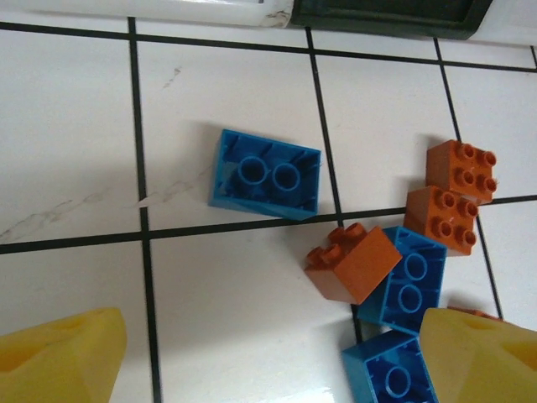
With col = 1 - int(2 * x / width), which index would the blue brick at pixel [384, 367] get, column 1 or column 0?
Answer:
column 0
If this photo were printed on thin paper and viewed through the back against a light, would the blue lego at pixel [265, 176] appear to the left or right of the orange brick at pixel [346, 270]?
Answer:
right
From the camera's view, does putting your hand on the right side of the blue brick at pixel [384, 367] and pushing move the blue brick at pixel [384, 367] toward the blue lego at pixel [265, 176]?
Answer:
yes
